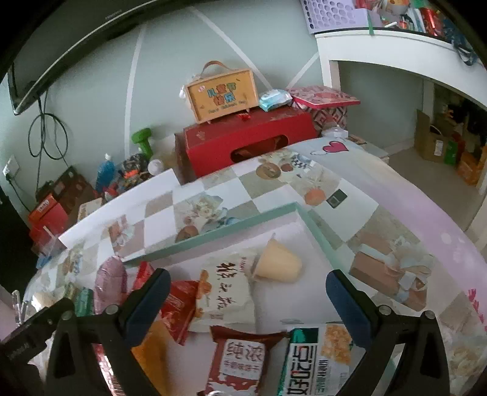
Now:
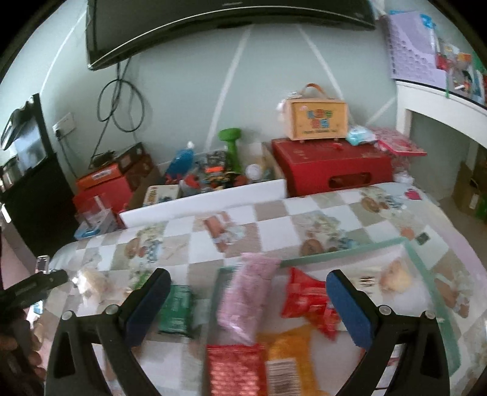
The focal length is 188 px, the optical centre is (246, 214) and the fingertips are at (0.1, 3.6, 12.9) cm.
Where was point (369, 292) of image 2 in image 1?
[228, 285]
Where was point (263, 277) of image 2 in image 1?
[110, 275]
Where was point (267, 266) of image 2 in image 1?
[111, 264]
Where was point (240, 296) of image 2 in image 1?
[96, 294]
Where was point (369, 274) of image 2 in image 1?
[236, 259]
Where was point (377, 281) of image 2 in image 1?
[244, 269]
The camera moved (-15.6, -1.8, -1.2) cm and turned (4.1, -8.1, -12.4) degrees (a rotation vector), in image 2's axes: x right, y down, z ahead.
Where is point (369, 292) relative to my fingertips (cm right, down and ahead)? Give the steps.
Same point in image 1: (228, 285)
Lens distortion: too large to triangulate
Depth ≈ 17.5 cm
Right of the camera ≈ 14.8 cm
Down from the camera ≈ 9.3 cm
Offset = (right, down, depth) − fingertips = (14.8, 9.3, 17.5) − (0.1, 3.6, 12.9) = (14.7, 5.7, 4.6) cm
Between the fingers? no
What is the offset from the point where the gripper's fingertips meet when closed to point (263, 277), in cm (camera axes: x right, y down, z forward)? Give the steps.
Same point in image 1: (110, 275)
Lens distortion: too large to triangulate
Depth ≈ 18.7 cm
Right of the camera ≈ 1.7 cm
Down from the camera ≈ 6.5 cm
Offset = (right, down, depth) − fingertips = (1.7, 6.5, 18.7) − (0.1, 3.6, 12.9) = (1.6, 2.9, 5.8) cm
Between the fingers? no
